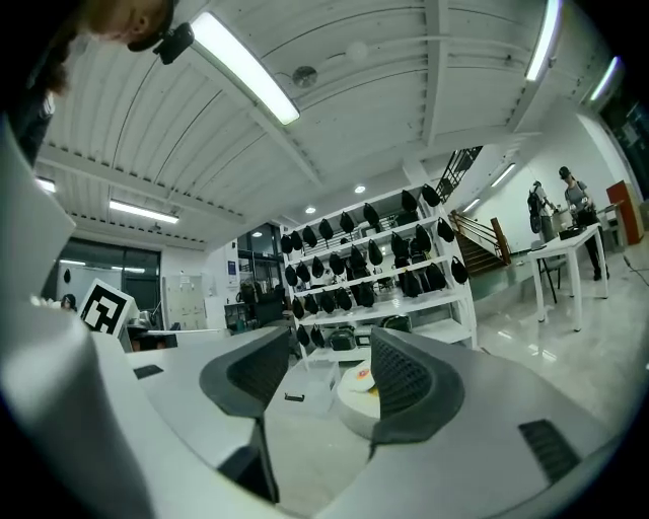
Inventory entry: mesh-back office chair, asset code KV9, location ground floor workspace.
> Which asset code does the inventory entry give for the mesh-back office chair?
The asset code given for the chair is KV9.
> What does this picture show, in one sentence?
A fisheye view of a bright indoor workspace with desks, mesh-backed chairs, a white shelving unit full of dark items, and people standing near a white table on the right.
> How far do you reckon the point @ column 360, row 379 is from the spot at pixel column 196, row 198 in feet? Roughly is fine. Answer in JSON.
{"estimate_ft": 11}
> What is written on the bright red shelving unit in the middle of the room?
The shelving unit is white, not red.
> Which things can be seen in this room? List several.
Chairs, desks, shelves, dark hanging items, ceiling lights, stairs, a white table, people
